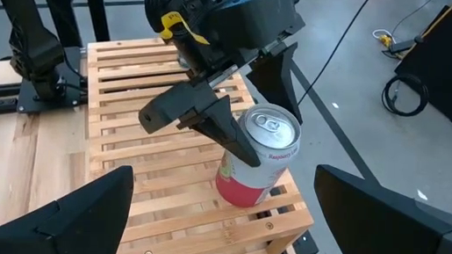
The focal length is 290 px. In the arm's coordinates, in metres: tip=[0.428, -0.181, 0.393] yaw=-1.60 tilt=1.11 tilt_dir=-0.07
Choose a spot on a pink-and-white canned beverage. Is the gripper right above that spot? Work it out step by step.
Pink-and-white canned beverage: at (269, 125)
Spot straight below the gripper: below the picture
Offset right in the picture ≈ 0.064 m
Offset up in the picture ≈ 0.125 m
Picture right, in the arm's axes = (cos(yaw), sin(yaw)) = (cos(-1.60), sin(-1.60)) = (-0.029, -1.000)
Picture up, in the arm's axes = (-sin(yaw), cos(yaw)) = (1.000, -0.029)
Move = offset right × picture right + offset up × picture up = 0.064 × (-0.029, -1.000) + 0.125 × (1.000, -0.029) = (0.123, -0.068) m
Goal = tip + move = (0.428, -0.181) + (0.123, -0.068) = (0.551, -0.249) m
Distance to move = √(0.123² + (-0.068)²) = 0.141 m
Lined up (within 0.02 m)? 0.141 ≥ 0.02, so no
